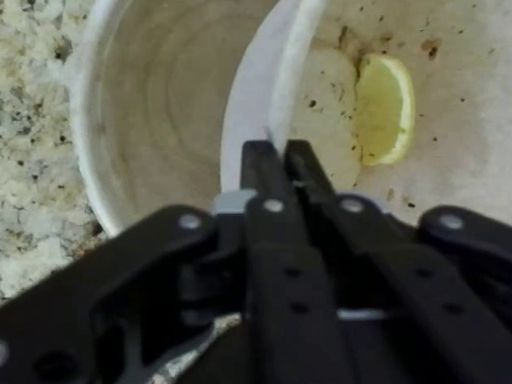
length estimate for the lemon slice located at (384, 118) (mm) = 45
